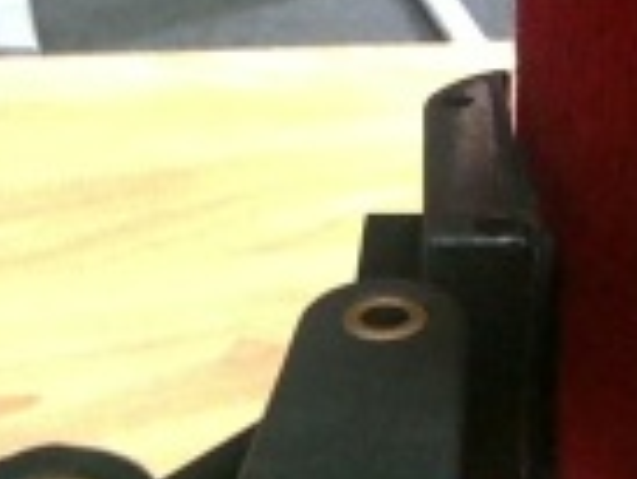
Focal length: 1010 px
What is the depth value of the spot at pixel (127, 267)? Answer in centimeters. Maybe 40.3 cm.
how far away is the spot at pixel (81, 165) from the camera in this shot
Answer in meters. It's about 0.441 m away.
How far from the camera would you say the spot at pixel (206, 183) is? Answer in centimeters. Depth: 44.6 cm.
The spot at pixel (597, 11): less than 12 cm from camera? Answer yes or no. Yes.
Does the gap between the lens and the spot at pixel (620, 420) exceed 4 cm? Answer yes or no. Yes.
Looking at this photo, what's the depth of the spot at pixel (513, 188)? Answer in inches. Somewhere near 3.3 in.
